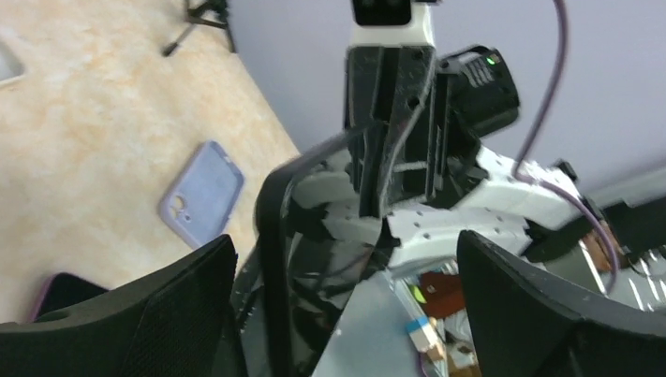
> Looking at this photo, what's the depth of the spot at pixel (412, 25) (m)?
0.27
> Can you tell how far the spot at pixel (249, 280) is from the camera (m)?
0.49
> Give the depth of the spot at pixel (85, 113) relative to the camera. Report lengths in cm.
38
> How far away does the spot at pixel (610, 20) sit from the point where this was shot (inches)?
25
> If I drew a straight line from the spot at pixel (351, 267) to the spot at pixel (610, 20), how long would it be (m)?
0.72
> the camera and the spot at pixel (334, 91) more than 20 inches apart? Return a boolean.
true
